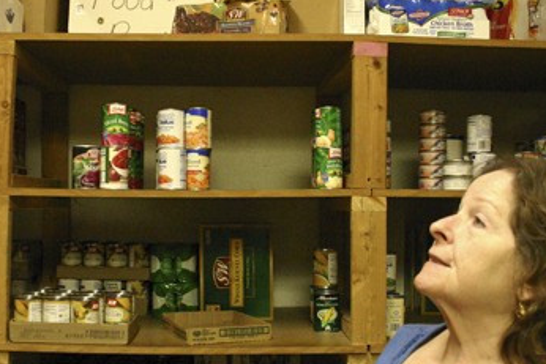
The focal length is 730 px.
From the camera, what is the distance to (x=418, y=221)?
266 centimetres

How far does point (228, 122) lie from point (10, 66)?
2.83ft

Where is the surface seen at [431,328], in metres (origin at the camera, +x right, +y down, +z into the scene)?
(0.34, 0.32, 1.57)

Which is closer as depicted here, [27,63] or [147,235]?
[27,63]

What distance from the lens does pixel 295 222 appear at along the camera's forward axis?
2679 millimetres

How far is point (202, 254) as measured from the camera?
7.96ft

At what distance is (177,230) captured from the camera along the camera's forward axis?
8.76ft

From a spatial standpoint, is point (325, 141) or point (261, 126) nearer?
point (325, 141)

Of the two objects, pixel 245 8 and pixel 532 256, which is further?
pixel 245 8

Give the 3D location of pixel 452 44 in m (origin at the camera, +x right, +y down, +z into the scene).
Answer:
(0.51, -0.39, 2.08)

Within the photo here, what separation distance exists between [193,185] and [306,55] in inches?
20.9

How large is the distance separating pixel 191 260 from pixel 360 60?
888 mm

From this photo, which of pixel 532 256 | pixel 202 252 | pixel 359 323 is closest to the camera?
pixel 532 256

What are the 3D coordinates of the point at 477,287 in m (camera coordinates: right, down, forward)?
(0.36, 0.19, 1.27)

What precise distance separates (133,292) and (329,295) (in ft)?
2.12

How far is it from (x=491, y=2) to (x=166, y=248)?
51.1 inches

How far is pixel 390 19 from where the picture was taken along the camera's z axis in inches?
84.6

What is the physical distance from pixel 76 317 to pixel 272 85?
111cm

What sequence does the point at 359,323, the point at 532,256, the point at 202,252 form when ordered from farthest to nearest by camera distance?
the point at 202,252 > the point at 359,323 > the point at 532,256

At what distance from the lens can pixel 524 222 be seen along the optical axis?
1247 millimetres

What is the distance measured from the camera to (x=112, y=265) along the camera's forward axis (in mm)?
2398

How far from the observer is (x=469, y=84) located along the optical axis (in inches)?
103

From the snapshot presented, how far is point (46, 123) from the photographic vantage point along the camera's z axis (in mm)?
2612
